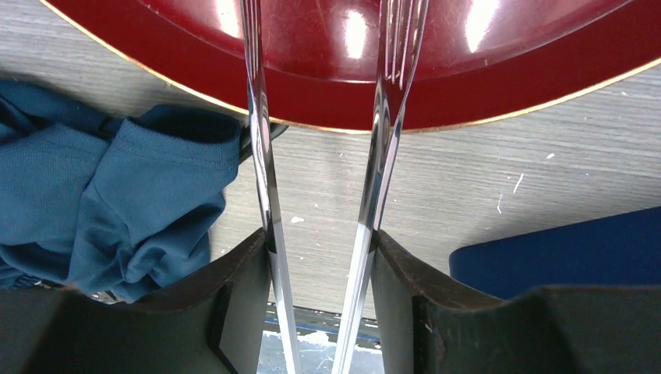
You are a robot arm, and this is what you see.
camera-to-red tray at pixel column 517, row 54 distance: 13.5 centimetres
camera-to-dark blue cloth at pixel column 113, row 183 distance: 20.4 centimetres
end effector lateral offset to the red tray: 8.0 centimetres to the right
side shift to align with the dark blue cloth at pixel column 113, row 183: 12.7 centimetres to the left
